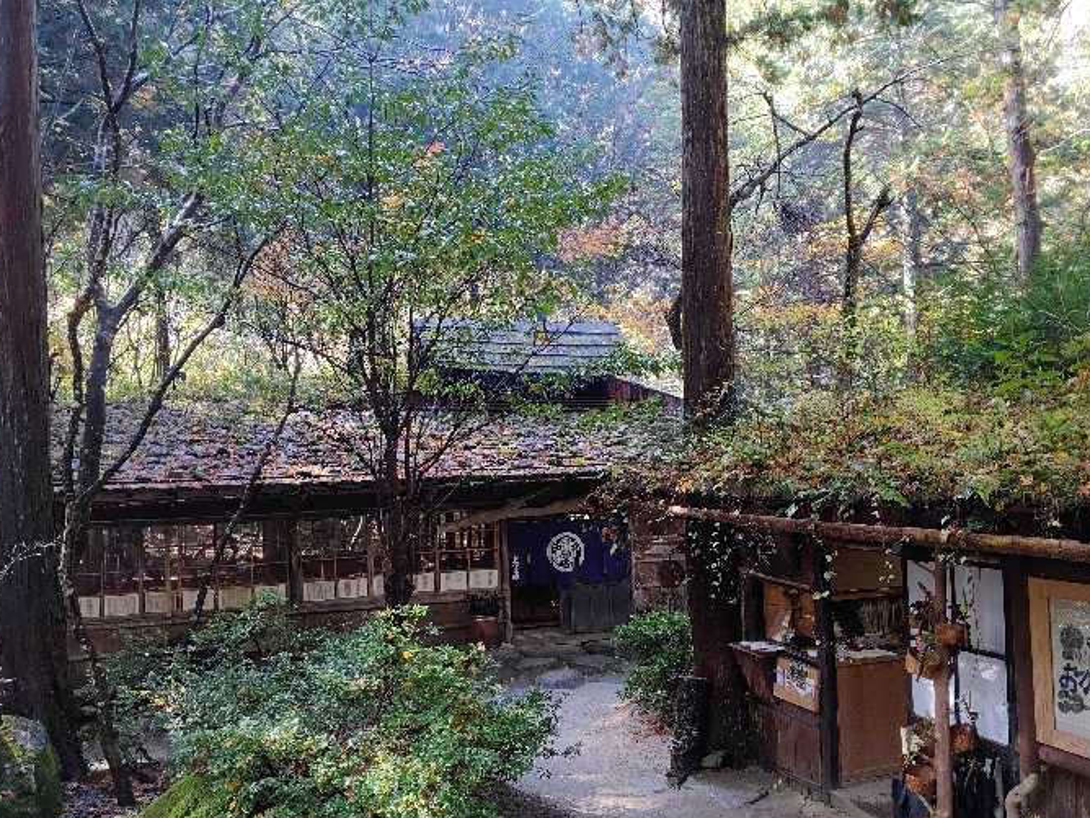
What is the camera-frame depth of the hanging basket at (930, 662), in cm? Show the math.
Opposite edges: (904, 664), (949, 664)
Real size across the view: about 29.4 cm
Size in the image = 949 - 904 = 45 px
Focal length: about 880 px
Depth = focal length * real size / size in the image = 880 * 29.4 / 45 = 574.9 cm
